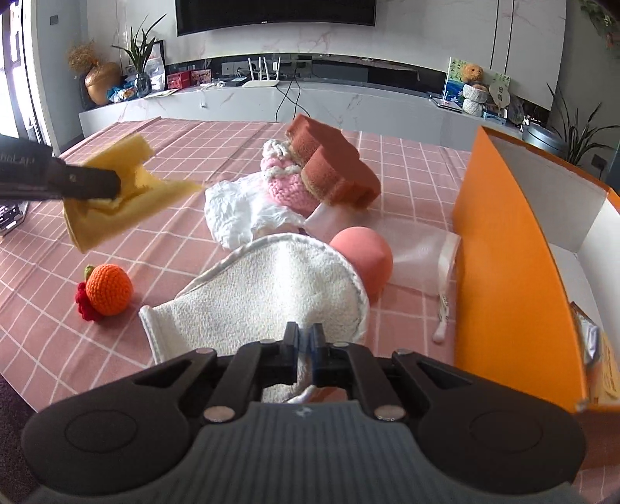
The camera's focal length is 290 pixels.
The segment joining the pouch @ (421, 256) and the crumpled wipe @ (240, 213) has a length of 171 mm.
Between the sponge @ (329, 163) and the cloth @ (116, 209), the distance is 173 mm.
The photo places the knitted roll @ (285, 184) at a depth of 270 mm.
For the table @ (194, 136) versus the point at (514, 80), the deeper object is the point at (514, 80).
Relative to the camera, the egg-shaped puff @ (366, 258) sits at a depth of 202 mm.
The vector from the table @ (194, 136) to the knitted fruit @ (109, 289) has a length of 410 mm.
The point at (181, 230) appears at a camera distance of 289 mm.
